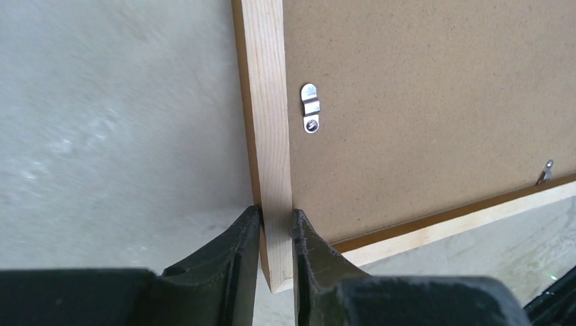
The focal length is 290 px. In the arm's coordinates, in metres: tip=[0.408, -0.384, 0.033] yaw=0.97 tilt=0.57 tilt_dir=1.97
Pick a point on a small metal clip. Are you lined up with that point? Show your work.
Small metal clip: pixel (545, 178)
Spot straight below the gripper: (276, 213)
Offset right in the picture ≈ 0.227 m
Offset up in the picture ≈ -0.014 m (measured in the arm's xy plane; from this camera angle, the point appears above the landing spot)
Picture right, in the arm's axes = (cos(yaw), sin(yaw)) = (cos(0.97), sin(0.97)) = (0.565, 0.825)
Picture up, in the arm's axes = (-sin(yaw), cos(yaw)) = (-0.825, 0.565)
Move = offset right × picture right + offset up × picture up = 0.227 × (0.565, 0.825) + (-0.014) × (-0.825, 0.565) = (0.140, 0.179) m
Target = tip + move = (0.408, -0.384) + (0.140, 0.179) = (0.548, -0.205) m
Length of the move = √(0.140² + 0.179²) = 0.227 m
Lined up (within 0.02 m)? 0.227 ≥ 0.02, so no
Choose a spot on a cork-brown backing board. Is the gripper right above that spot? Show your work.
Cork-brown backing board: pixel (443, 75)
Spot straight below the gripper: (276, 213)
Offset right in the picture ≈ 0.095 m
Offset up in the picture ≈ 0.066 m
Picture right, in the arm's axes = (cos(yaw), sin(yaw)) = (cos(0.97), sin(0.97)) = (0.565, 0.825)
Picture up, in the arm's axes = (-sin(yaw), cos(yaw)) = (-0.825, 0.565)
Move = offset right × picture right + offset up × picture up = 0.095 × (0.565, 0.825) + 0.066 × (-0.825, 0.565) = (-0.001, 0.116) m
Target = tip + move = (0.408, -0.384) + (-0.001, 0.116) = (0.407, -0.268) m
Length of the move = √((-0.001)² + 0.116²) = 0.116 m
Lined up (within 0.02 m)? 0.116 ≥ 0.02, so no
